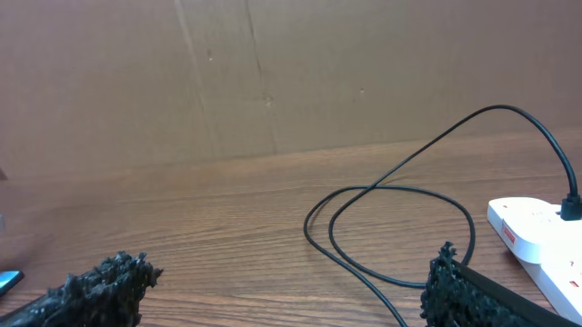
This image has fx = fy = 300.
Sideways, where's the white plug near (542, 239) compared to the fingertips? right 21.7 cm
Along the tool's pointing axis, how far past the tip is the white plug near (542, 239)? 13.0 cm
